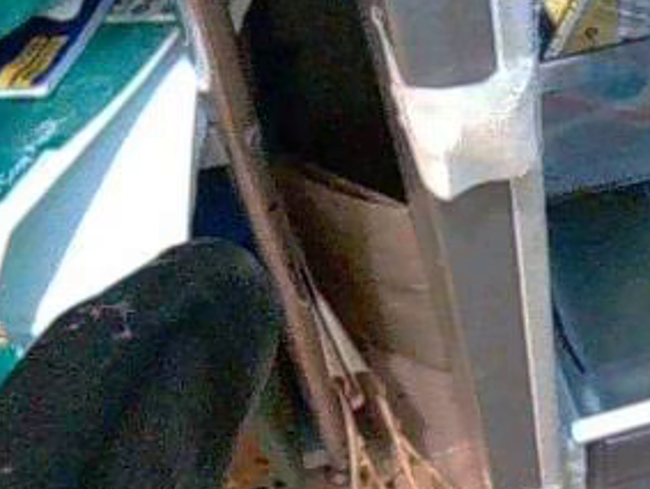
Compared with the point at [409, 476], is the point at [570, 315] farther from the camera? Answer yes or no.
No.
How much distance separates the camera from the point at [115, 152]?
18 inches.
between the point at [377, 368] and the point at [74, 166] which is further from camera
The point at [377, 368].
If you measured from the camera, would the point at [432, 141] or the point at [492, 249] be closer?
The point at [432, 141].
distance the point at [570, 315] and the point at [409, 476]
13 inches.
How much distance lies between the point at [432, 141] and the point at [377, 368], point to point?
25 inches.
